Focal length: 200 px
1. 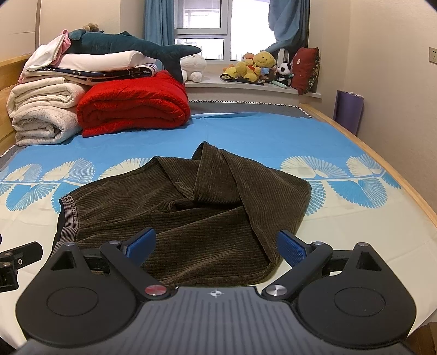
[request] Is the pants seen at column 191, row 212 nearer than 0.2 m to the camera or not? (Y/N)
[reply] N.
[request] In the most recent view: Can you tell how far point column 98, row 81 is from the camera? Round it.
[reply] Depth: 0.82 m.
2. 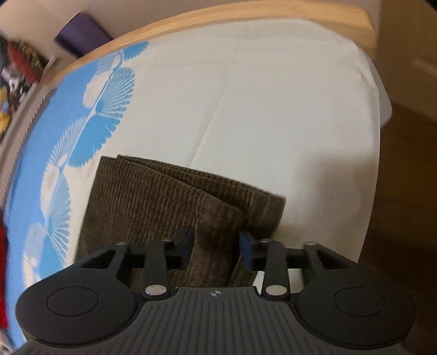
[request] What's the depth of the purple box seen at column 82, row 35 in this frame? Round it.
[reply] It's roughly 0.68 m from the lens.
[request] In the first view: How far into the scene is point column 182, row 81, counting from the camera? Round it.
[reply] Around 1.02 m.
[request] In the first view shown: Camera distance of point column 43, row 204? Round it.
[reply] The camera is 0.46 m from point column 43, row 204.
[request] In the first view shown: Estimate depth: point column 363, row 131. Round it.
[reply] Approximately 1.14 m.
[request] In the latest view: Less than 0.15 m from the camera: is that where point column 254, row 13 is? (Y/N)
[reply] N.
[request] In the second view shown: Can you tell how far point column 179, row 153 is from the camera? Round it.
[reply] Its depth is about 0.23 m.
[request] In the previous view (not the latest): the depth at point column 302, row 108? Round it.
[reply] I'd estimate 1.34 m.
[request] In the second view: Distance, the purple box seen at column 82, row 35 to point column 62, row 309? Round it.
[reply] My estimate is 1.24 m.
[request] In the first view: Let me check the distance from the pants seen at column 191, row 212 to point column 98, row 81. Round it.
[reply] 0.89 m or so.
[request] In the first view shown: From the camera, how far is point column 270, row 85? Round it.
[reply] Approximately 1.37 m.
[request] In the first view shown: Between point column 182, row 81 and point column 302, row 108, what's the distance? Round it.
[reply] I get 0.88 m.
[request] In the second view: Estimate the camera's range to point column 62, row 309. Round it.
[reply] It's 0.04 m away.
